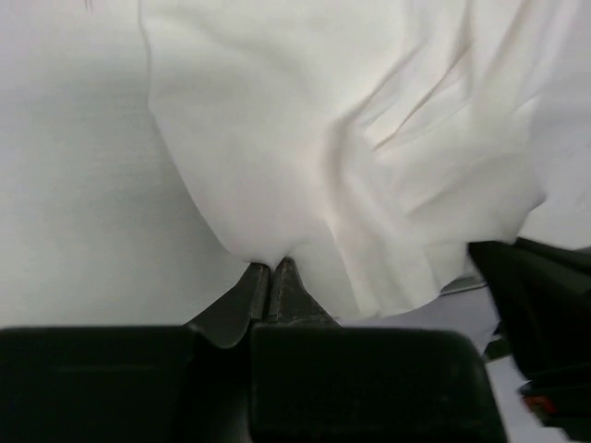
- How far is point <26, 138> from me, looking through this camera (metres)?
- 0.167 metres
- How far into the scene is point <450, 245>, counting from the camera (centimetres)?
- 22.0 centimetres
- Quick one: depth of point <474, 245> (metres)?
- 0.210 metres
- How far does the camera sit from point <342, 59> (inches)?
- 7.4 inches
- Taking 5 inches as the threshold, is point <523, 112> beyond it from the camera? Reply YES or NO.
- YES
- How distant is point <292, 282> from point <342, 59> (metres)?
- 0.131 metres
